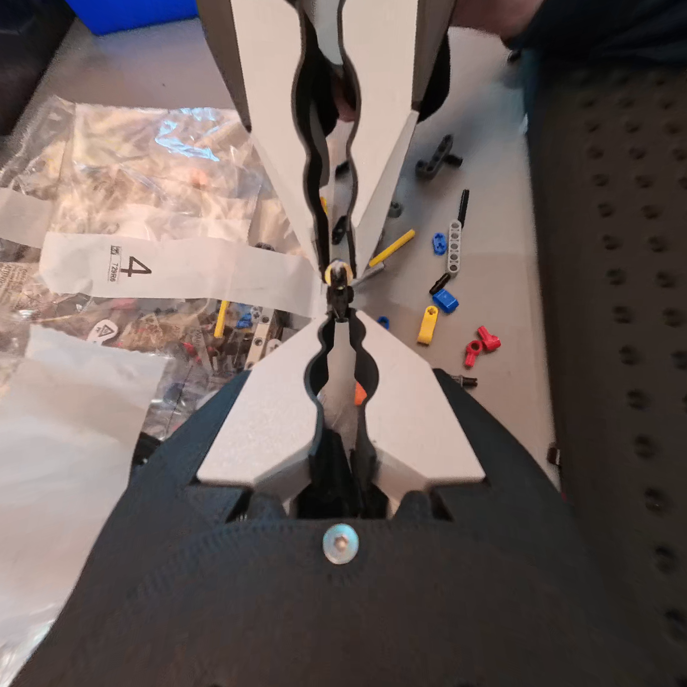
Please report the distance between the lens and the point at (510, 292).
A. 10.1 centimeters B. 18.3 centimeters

B. 18.3 centimeters

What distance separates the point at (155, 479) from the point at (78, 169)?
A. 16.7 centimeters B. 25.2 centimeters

B. 25.2 centimeters

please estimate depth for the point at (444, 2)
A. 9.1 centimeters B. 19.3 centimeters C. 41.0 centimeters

A. 9.1 centimeters

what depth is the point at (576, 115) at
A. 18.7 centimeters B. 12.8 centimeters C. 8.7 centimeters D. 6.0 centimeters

A. 18.7 centimeters

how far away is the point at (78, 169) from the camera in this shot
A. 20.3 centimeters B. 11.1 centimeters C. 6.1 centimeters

A. 20.3 centimeters

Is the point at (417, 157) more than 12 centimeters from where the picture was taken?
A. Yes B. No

A. Yes

